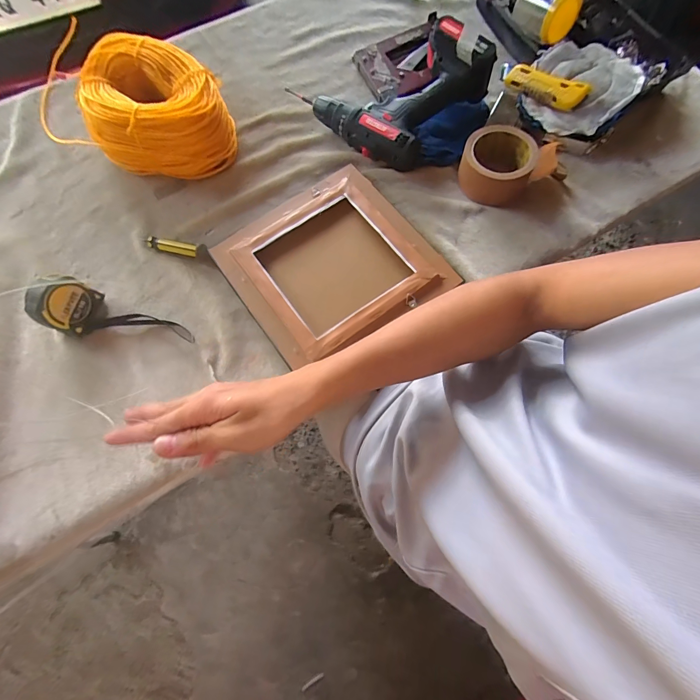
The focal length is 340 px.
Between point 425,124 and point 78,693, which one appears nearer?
point 425,124

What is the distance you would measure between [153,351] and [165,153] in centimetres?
28.3

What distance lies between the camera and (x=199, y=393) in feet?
0.845

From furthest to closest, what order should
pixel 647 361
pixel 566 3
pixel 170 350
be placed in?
pixel 566 3 → pixel 170 350 → pixel 647 361

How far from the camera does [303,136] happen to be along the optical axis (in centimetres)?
55.9

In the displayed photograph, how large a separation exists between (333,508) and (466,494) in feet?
2.930

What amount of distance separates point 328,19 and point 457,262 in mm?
558

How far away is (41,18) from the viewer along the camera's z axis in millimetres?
1172

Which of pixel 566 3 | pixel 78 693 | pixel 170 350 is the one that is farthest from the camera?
pixel 78 693

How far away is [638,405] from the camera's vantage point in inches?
7.33

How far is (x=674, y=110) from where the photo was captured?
21.47 inches

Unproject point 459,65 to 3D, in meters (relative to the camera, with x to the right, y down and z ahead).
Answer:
(0.160, -0.415, 0.501)

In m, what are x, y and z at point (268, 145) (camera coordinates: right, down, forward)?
(-0.131, -0.329, 0.551)

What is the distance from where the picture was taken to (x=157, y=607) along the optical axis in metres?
1.001

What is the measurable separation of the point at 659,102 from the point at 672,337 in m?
0.600

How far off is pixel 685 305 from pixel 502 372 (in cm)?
16.2

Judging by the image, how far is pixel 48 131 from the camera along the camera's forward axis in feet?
1.871

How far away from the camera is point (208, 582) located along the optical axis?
39.95 inches

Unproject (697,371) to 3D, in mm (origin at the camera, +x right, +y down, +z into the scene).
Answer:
(169, 11, 168)

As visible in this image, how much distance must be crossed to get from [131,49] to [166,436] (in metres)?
0.589

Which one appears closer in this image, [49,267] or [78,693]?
[49,267]

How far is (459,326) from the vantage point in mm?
302

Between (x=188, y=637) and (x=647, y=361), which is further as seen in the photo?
(x=188, y=637)
